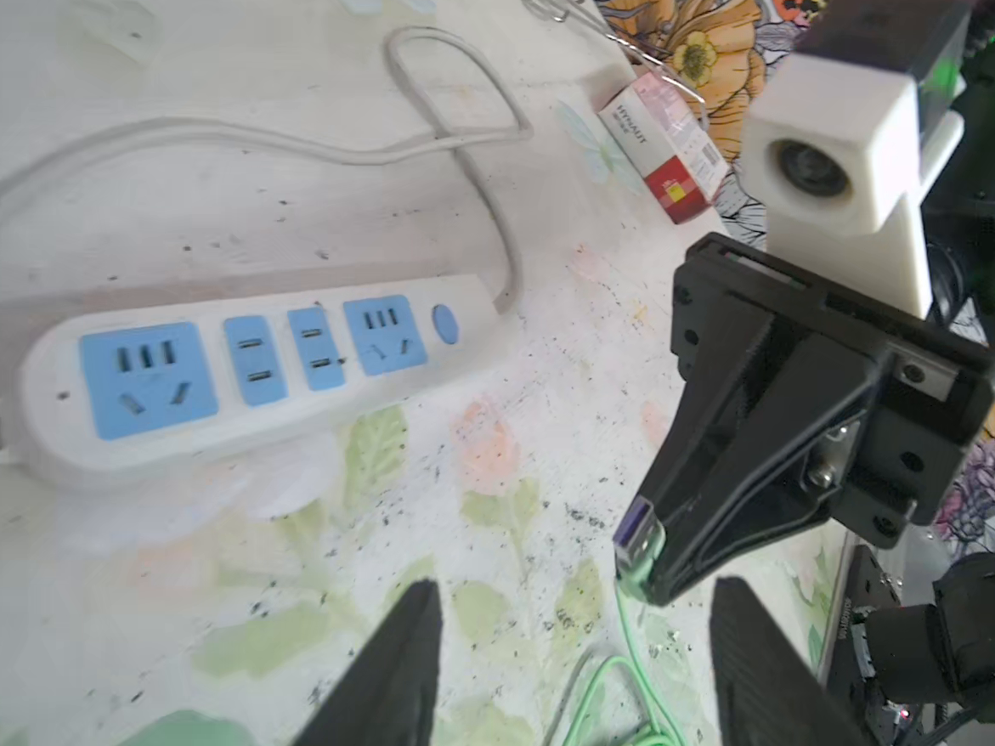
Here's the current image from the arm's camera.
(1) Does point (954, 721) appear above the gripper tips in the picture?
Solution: No.
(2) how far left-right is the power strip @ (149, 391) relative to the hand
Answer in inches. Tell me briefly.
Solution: 6 inches left or so.
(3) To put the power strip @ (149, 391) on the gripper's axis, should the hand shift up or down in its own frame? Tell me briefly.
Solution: Move the gripper down.
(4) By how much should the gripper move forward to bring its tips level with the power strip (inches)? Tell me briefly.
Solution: Roughly 4 inches.
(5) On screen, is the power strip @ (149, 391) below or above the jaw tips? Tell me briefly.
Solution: In the photo, the power strip @ (149, 391) is above the jaw tips.
